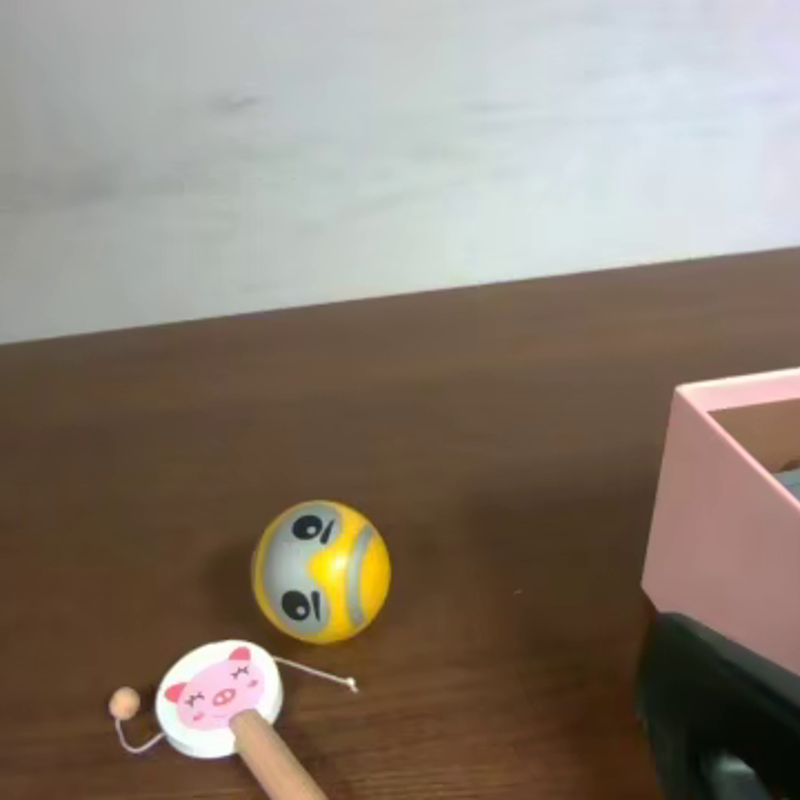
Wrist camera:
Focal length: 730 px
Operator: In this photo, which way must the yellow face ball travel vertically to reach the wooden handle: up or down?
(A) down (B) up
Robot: A
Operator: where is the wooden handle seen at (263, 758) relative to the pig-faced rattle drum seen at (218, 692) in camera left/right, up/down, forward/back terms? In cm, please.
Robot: 1.9 cm to the right / 1.3 cm down / 2.8 cm back
